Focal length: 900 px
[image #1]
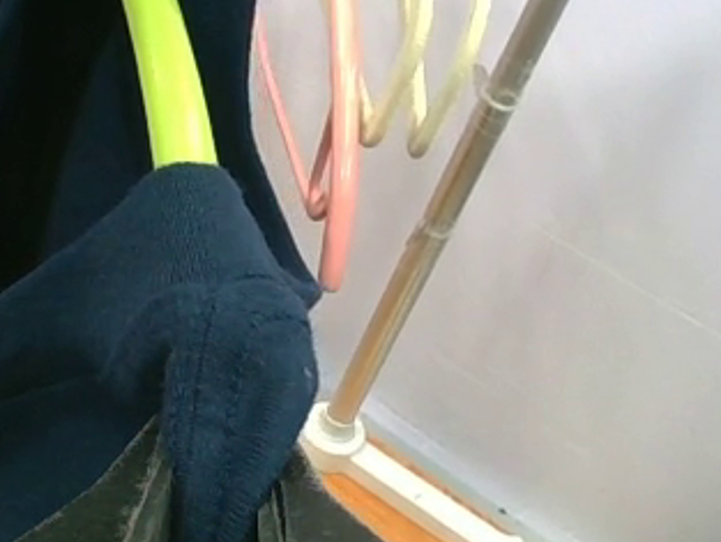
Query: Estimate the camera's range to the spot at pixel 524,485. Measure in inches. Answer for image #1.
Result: 31.5 inches
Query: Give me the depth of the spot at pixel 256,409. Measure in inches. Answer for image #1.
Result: 4.5 inches
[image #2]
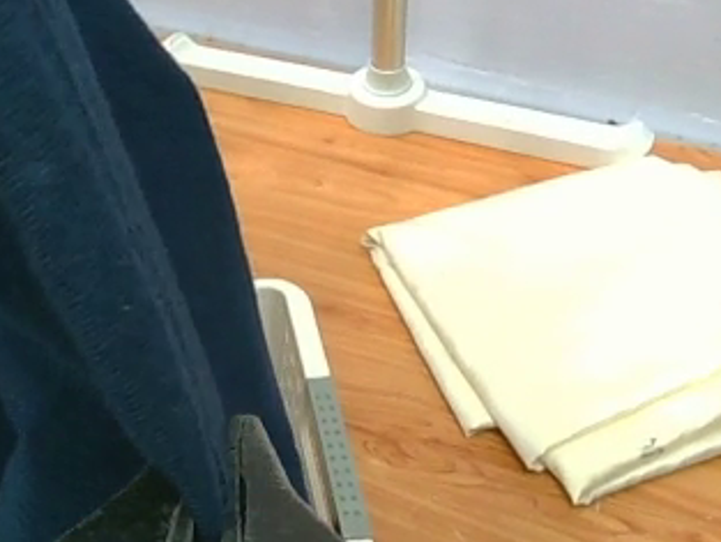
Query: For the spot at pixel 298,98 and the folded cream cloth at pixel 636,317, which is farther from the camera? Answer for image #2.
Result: the spot at pixel 298,98
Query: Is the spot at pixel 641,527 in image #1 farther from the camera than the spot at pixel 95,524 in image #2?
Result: yes
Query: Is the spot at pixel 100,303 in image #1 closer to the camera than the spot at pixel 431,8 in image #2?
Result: yes
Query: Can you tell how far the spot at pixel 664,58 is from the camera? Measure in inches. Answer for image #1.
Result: 24.9 inches
